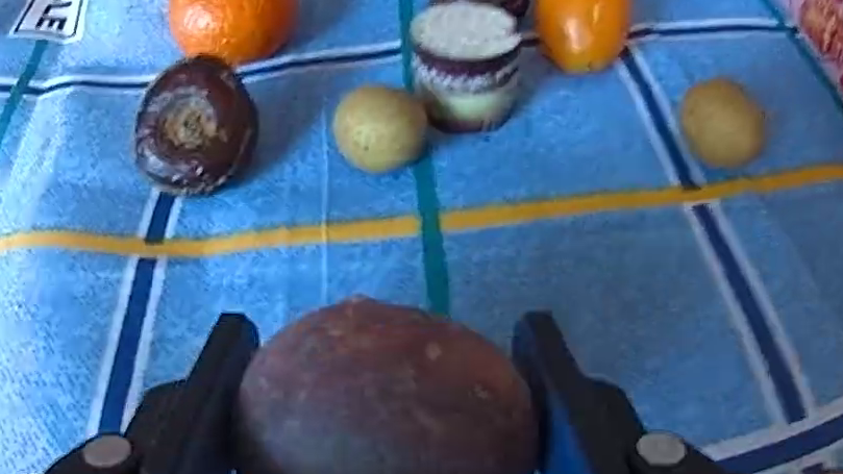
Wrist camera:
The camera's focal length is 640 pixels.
By true physical size, the smaller of the small tan fruit @ 376,124 and the dark round fruit @ 196,124 is the small tan fruit.
If the robot picked up the dark round fruit @ 196,124, it would carry it to the small tan fruit @ 376,124 by moving it to the right in the frame.
The blue plaid household cloth @ 775,312, when compared with the dark round fruit @ 196,124 in the photo, sits on the right.
The blue plaid household cloth @ 775,312 is the target; the vertical direction the small tan fruit @ 376,124 needs to travel in the image is down.
Considering only the image's vertical axis, the way the dark round fruit @ 196,124 lies from the blue plaid household cloth @ 775,312 is up.
